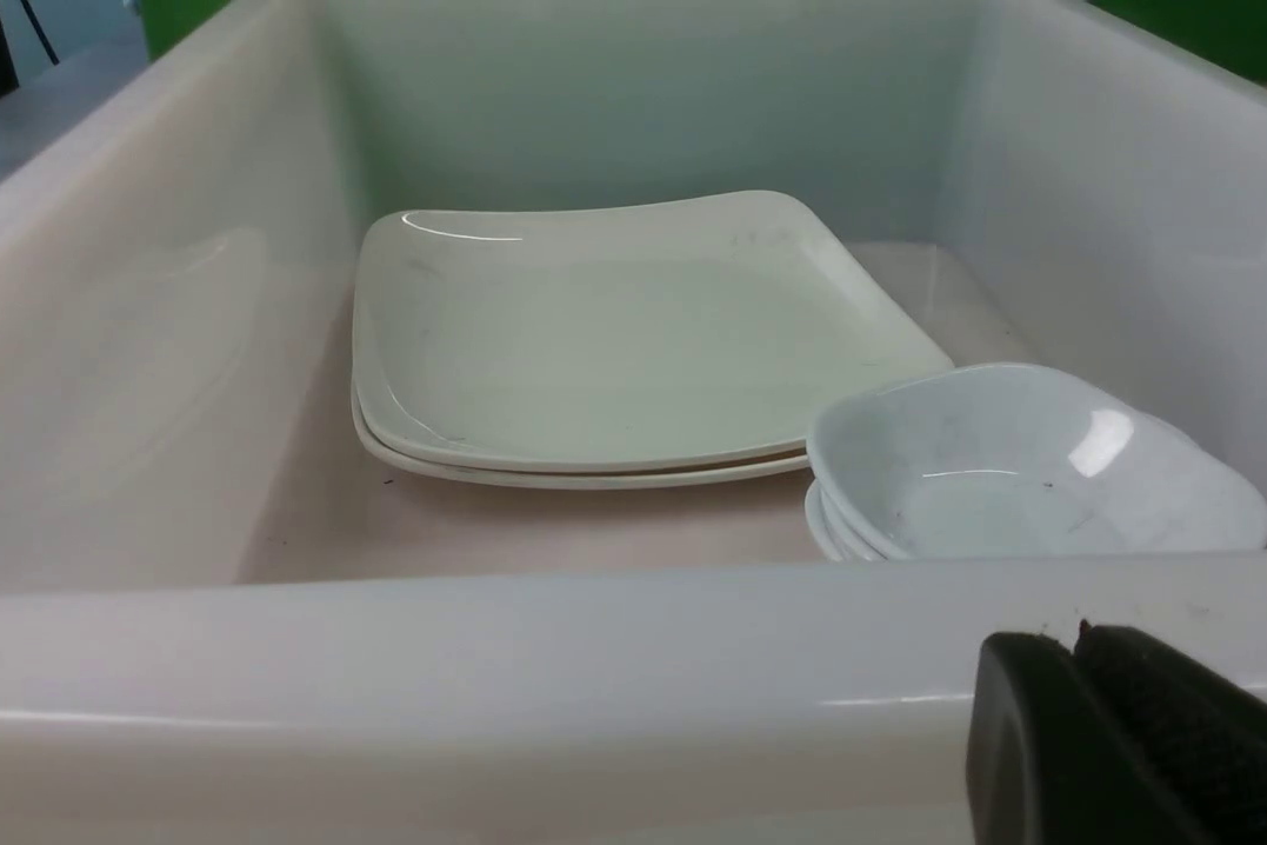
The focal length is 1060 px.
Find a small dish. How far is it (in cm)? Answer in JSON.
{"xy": [989, 460], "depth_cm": 36.9}
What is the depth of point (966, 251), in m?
0.566
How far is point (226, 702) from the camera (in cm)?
13.5
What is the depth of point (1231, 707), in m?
0.100
